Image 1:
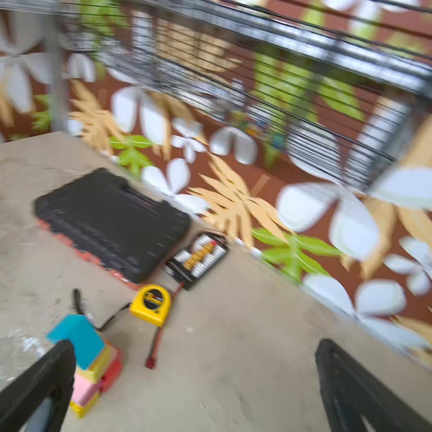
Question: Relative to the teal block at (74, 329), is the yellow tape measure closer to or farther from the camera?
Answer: Farther.

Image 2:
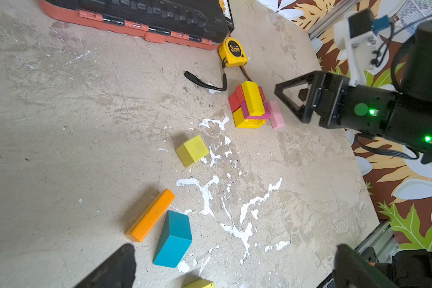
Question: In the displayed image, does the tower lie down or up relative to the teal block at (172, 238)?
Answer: Up.

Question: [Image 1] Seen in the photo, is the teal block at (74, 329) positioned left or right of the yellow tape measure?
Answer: Left.

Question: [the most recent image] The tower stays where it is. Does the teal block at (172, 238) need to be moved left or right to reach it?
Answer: Right.

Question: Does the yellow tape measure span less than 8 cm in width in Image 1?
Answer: Yes.

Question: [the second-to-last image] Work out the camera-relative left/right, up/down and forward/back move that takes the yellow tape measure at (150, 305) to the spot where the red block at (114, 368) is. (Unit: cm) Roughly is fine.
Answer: 3 cm left, 5 cm down and 8 cm back.

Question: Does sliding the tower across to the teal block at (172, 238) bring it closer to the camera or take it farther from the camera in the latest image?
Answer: Closer.

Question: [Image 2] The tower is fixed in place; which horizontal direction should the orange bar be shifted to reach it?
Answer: Right.

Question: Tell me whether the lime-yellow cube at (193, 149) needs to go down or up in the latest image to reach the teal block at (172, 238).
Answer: Down.

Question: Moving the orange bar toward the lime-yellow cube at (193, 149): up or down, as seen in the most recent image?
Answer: Up.

